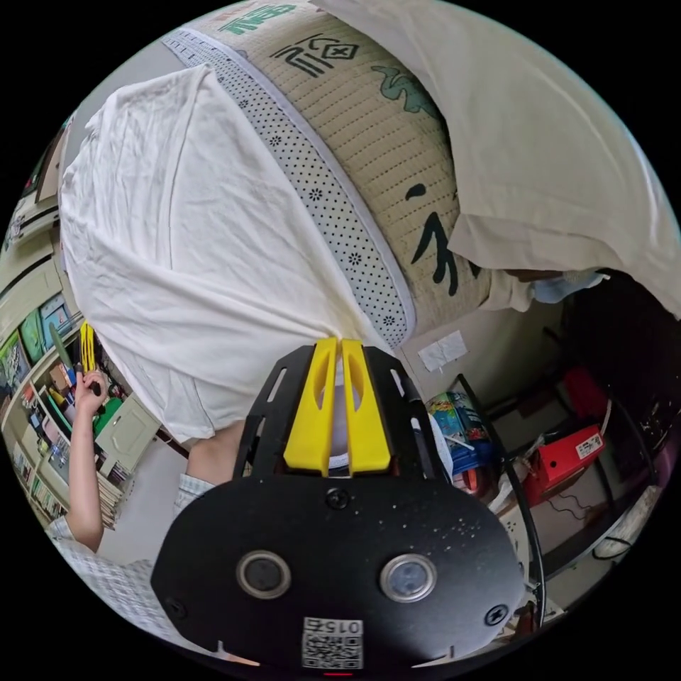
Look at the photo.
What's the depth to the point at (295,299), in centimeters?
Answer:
19.2 centimeters
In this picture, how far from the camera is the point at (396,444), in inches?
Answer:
2.5 inches
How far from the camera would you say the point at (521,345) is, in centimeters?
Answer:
87.6 centimeters
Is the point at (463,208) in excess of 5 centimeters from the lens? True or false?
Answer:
True
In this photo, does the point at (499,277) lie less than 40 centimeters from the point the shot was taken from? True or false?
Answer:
True
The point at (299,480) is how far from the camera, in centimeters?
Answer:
4.9 centimeters
